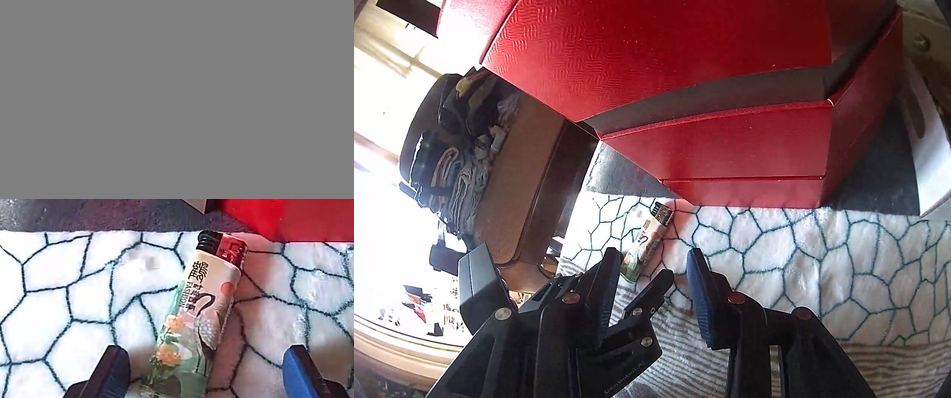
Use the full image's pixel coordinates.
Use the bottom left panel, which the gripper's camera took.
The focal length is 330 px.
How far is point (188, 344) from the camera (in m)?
0.119
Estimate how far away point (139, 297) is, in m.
0.139
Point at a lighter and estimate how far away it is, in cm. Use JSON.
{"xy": [195, 323], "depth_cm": 12.4}
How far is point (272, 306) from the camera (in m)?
0.143
